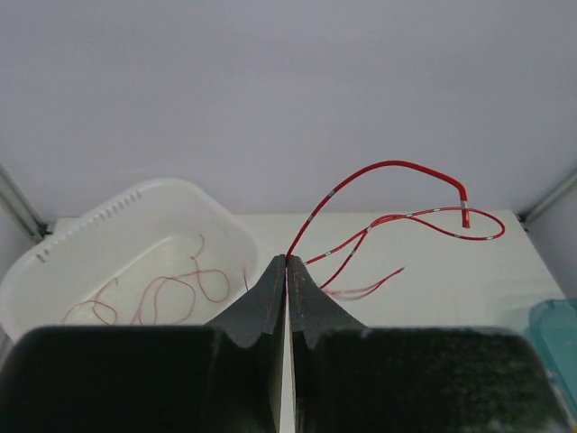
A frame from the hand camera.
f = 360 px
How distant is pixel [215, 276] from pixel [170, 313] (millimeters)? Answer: 106
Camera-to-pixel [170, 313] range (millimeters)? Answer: 654
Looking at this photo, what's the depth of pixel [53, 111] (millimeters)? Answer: 527
